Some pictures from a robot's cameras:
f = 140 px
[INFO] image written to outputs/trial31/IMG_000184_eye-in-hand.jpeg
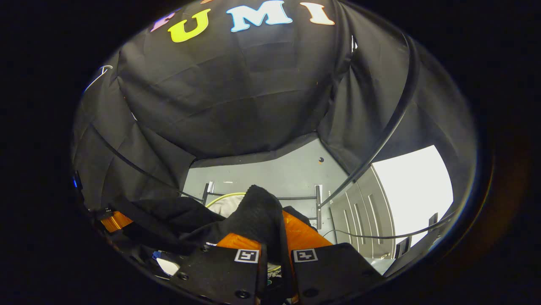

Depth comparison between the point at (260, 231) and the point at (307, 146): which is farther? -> point at (307, 146)
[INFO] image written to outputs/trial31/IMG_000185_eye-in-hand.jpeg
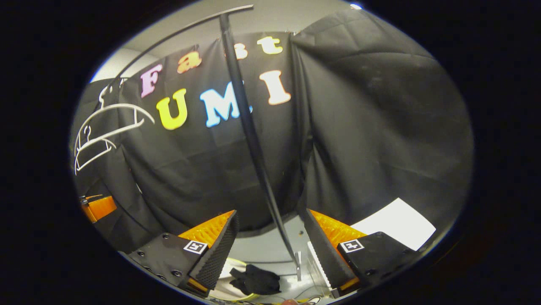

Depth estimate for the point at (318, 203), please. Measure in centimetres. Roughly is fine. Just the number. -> 104
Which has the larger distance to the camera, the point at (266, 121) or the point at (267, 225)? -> point at (267, 225)
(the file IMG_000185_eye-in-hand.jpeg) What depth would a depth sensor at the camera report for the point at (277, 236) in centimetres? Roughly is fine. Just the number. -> 101
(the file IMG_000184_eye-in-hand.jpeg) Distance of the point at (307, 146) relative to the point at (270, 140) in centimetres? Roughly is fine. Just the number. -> 36
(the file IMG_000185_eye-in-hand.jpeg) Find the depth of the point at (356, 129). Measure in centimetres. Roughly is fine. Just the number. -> 62
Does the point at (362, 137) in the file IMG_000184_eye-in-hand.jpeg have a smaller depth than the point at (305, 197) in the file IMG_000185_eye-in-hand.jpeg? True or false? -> True
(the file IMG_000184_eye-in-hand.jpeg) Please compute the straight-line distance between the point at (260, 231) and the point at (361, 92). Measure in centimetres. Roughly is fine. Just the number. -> 99
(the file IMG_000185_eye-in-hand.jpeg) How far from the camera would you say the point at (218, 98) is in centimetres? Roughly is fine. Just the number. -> 82
